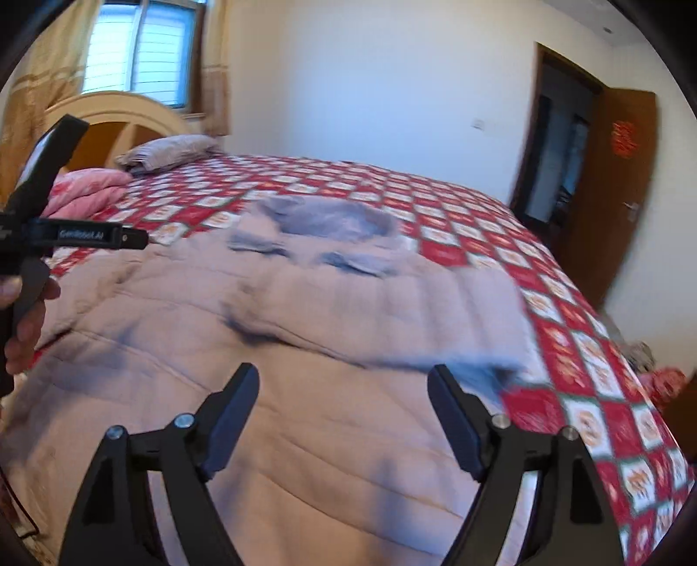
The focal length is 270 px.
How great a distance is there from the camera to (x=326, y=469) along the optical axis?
0.461 ft

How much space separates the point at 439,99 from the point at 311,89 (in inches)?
39.72

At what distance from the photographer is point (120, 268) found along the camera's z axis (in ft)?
0.94

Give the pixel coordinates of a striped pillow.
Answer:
(170,150)

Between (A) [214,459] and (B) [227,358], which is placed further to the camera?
(B) [227,358]

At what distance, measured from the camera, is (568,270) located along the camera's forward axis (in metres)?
1.86

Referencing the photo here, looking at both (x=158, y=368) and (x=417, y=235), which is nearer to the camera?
(x=158, y=368)

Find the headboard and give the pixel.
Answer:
(118, 118)

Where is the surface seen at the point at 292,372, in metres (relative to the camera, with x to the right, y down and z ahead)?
(-0.039, 0.061, 0.206)

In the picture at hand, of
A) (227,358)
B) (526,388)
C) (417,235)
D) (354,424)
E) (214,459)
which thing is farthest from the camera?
(417,235)

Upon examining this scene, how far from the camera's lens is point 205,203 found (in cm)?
61.5

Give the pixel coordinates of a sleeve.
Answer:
(392, 314)

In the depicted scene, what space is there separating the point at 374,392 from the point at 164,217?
2.083 ft

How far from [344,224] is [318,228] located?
4.5 cm

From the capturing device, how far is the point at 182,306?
10.00 inches

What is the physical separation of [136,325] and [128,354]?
1.75 inches

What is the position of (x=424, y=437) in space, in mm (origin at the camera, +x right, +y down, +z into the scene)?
(56, 95, 157)

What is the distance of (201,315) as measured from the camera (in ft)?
0.81

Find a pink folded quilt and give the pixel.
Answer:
[87, 192]

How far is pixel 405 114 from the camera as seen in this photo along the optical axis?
1.68 m

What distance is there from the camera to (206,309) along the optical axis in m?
0.26
